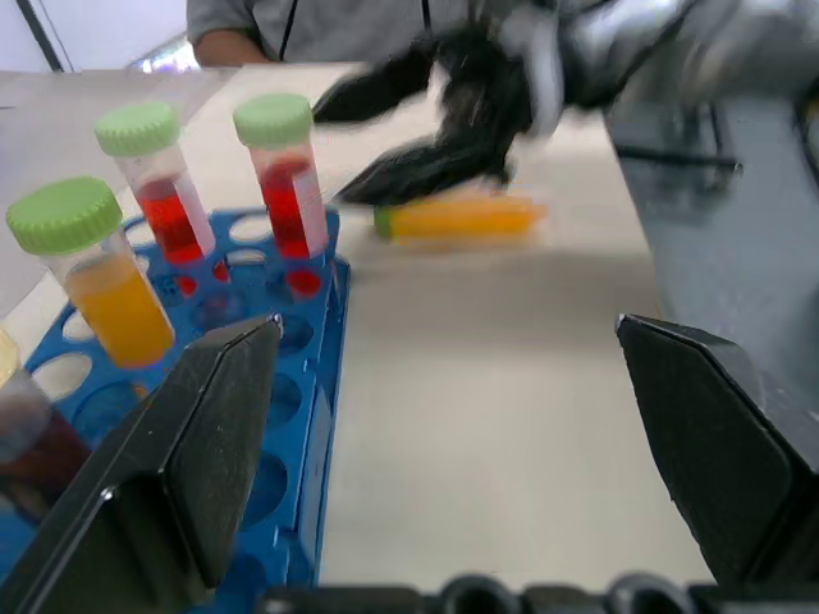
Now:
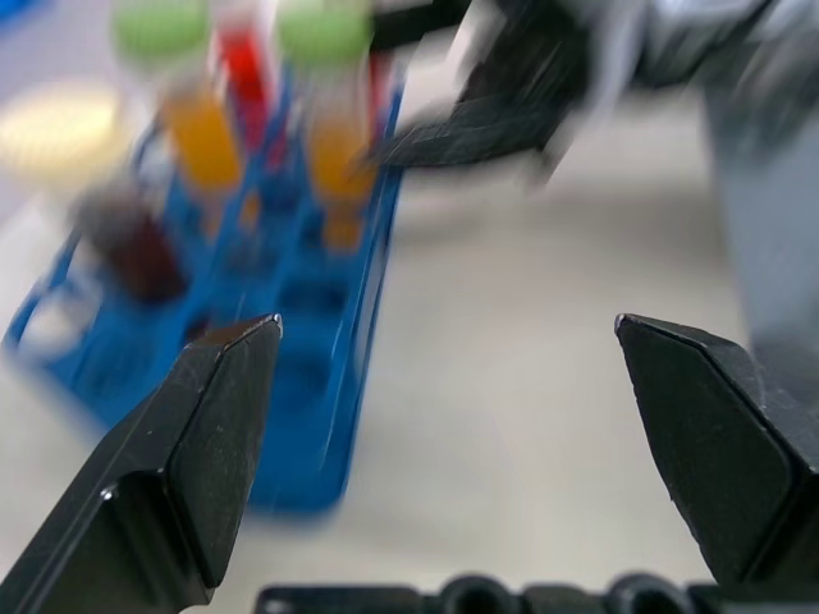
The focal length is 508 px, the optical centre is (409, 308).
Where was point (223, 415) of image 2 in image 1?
on the gripper
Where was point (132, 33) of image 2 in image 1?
[28, 243]
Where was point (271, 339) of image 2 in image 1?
on the gripper
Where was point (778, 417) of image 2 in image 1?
on the gripper
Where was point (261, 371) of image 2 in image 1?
on the gripper
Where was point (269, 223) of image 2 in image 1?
hidden
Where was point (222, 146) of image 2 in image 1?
[136, 331]
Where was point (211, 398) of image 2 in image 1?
on the gripper
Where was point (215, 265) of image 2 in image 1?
hidden
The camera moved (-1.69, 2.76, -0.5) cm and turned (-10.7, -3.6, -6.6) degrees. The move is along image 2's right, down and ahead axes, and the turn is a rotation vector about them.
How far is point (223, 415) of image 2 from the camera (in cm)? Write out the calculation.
Same point in image 1: it moves with the camera, so can't triangulate
Depth by eye ~ 7.2 cm
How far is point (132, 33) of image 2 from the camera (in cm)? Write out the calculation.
Same point in image 1: (28, 243)
Lens distortion: small
Without the rotation = (28, 243) rotated by (10.7, 3.6, 6.6) degrees = (74, 106)
Shift in y = 106 - 33 = 73 px
Pixels from centre = 106 - 308 = -202 px
Depth = (focal length * move down - pixels from centre * move ahead) / shift = (508 * 2.76 - (-202) * (-0.5)) / 73 = (1402.08 - 101) / 73 = 1301.08 / 73 = 17.8 cm
